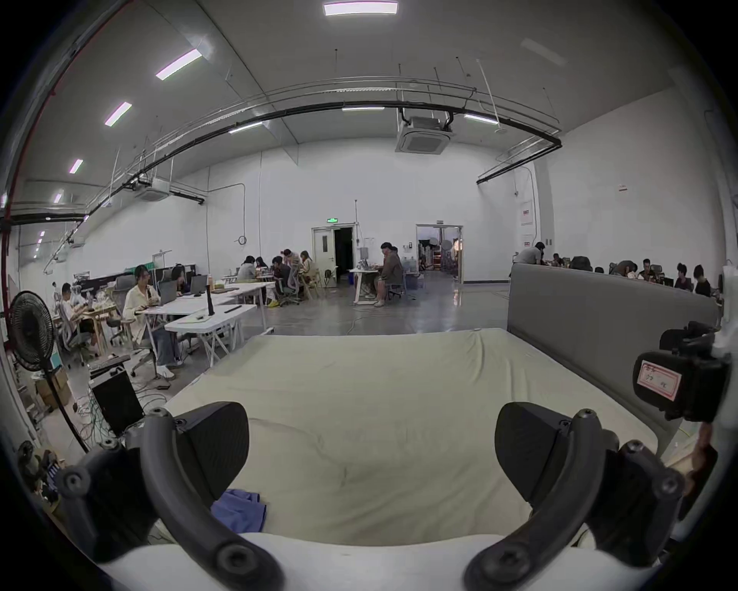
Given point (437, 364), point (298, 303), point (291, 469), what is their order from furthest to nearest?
point (298, 303)
point (437, 364)
point (291, 469)

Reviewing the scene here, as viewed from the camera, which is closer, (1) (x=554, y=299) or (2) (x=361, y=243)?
(1) (x=554, y=299)

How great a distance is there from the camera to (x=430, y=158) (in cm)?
637.1

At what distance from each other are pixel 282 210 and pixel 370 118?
4.092m

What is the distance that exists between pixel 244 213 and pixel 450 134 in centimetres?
696.9

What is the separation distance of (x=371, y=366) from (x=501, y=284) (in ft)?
24.536

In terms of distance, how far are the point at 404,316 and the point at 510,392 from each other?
3.086 m

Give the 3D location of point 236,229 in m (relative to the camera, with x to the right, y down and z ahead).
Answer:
(-4.831, -2.416, 6.797)

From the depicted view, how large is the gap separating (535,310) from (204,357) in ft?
10.559

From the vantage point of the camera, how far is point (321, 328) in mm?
3266

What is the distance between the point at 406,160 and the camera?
251.93 inches

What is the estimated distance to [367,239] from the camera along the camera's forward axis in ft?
22.809

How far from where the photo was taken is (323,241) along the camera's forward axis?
22.852 ft

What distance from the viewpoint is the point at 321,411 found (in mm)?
749

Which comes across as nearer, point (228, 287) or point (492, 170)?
point (228, 287)

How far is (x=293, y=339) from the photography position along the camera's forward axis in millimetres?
1509

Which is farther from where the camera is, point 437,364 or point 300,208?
point 300,208

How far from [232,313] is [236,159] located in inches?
328.29

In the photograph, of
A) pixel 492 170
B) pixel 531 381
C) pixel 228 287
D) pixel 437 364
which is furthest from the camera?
pixel 492 170

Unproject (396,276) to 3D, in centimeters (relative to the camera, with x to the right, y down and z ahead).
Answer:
(54.0, -39.2, 437.7)

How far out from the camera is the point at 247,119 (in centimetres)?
266.5

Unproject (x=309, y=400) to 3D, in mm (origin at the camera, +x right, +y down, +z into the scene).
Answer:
(-247, 429, 813)

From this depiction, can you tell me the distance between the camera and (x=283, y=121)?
15.331 feet
